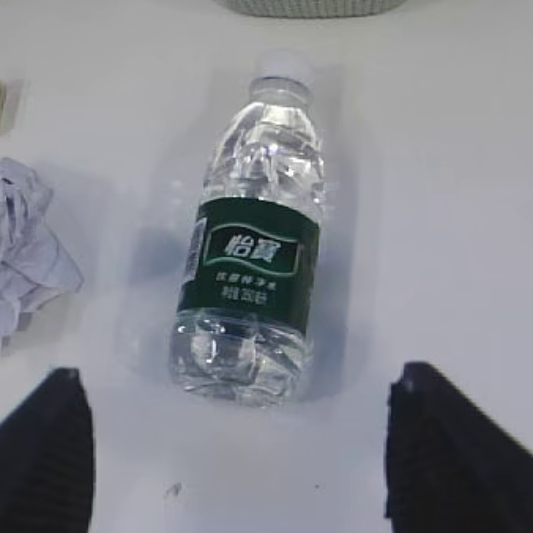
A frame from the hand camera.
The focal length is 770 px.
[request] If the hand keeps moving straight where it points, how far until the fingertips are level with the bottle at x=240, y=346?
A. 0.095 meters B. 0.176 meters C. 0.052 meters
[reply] B
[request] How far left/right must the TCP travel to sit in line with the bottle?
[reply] 0.006 meters to the right
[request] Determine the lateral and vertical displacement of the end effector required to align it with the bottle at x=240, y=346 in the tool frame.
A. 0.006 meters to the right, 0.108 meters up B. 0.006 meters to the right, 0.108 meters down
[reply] B
